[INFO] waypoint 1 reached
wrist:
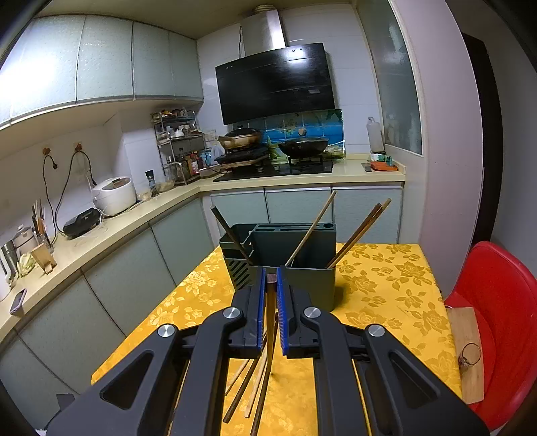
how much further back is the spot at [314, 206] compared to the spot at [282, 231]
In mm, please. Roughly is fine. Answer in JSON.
{"estimate_mm": 701}
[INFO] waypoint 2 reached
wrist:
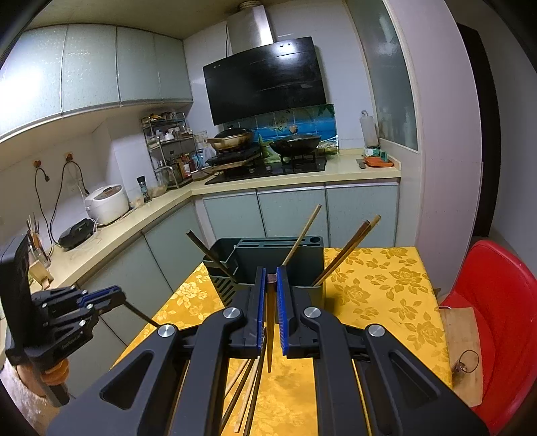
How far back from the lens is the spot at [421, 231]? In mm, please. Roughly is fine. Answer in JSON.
{"estimate_mm": 661}
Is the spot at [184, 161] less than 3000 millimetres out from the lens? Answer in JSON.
{"estimate": true}
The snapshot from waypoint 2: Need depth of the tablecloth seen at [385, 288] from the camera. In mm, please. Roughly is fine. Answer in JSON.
{"estimate_mm": 397}
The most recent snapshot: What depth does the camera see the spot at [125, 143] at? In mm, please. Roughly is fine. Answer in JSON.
{"estimate_mm": 1092}
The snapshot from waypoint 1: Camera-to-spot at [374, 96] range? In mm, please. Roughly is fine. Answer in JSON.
{"estimate_mm": 1142}
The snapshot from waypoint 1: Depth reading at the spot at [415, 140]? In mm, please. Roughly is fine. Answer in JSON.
{"estimate_mm": 664}
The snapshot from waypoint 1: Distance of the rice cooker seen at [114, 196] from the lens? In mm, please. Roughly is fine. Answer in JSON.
{"estimate_mm": 938}
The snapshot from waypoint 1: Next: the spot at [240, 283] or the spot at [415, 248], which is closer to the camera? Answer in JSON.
{"estimate": "spot at [240, 283]"}
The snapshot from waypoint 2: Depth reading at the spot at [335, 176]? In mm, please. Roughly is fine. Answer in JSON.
{"estimate_mm": 943}
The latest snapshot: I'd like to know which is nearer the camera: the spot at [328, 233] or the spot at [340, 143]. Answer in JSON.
{"estimate": "spot at [328, 233]"}
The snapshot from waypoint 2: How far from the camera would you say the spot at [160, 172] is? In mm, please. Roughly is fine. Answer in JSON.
{"estimate_mm": 1378}
